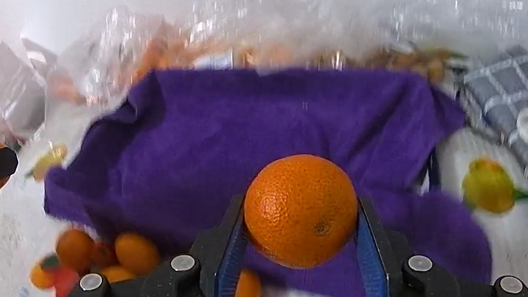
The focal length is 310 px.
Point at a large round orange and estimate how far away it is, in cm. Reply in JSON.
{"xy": [301, 201], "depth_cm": 9.8}
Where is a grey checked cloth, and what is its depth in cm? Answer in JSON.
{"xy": [499, 102], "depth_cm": 25.5}
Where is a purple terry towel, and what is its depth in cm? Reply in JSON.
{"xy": [157, 169], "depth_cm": 27.8}
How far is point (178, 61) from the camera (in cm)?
37.0
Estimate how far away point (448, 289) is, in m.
0.06
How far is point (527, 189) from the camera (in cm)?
21.6
